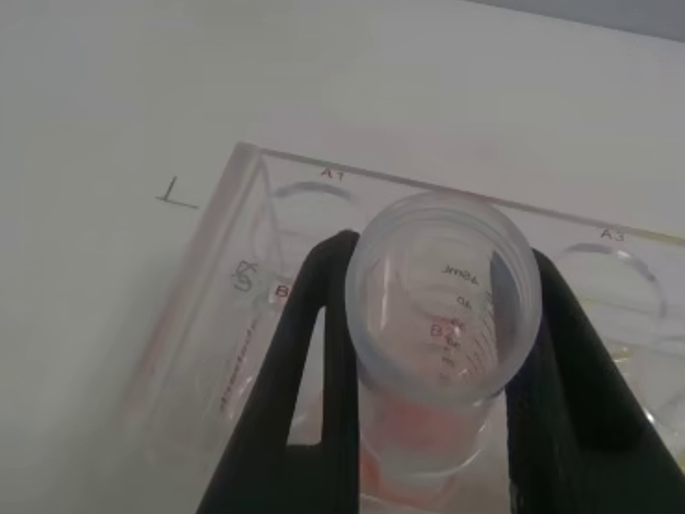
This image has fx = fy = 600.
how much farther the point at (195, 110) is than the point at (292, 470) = 19.7 centimetres
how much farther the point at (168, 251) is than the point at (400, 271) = 12.3 centimetres
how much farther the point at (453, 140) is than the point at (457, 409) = 16.7 centimetres
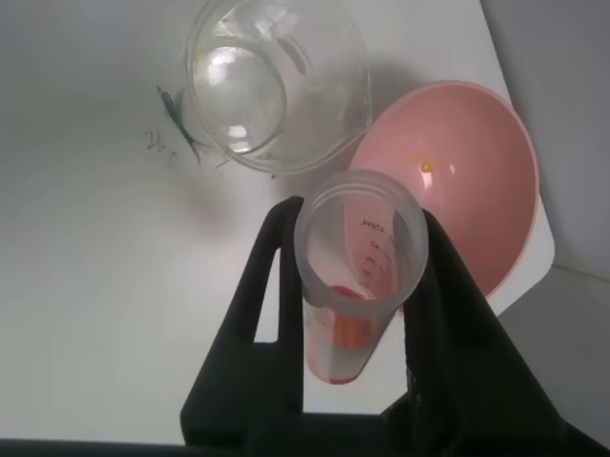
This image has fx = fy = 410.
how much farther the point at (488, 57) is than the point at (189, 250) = 5.9 centimetres
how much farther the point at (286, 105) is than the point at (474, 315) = 19.7 centimetres
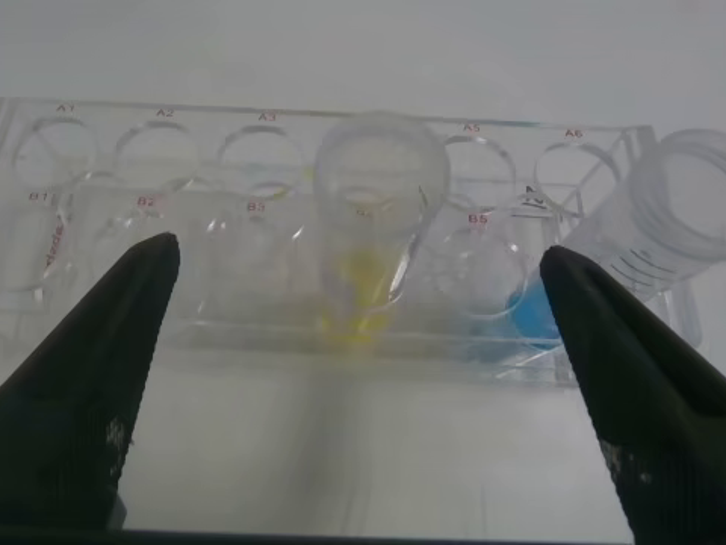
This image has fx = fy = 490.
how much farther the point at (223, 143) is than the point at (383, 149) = 13.1 centimetres
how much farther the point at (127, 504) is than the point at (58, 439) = 12.2 centimetres
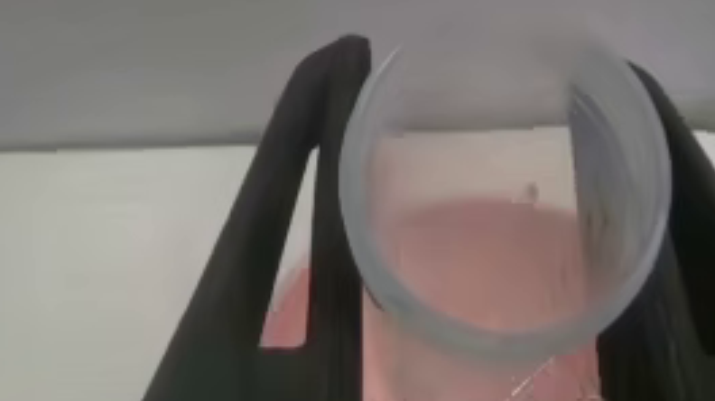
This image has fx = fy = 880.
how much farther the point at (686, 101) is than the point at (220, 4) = 9.4 centimetres
